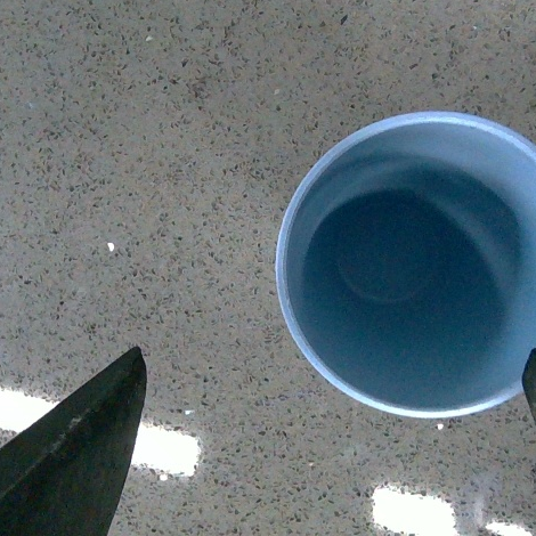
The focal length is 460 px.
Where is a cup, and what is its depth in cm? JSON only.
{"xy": [436, 242], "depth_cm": 21.0}
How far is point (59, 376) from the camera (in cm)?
23.3
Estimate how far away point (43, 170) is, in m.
0.23
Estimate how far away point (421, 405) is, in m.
0.12
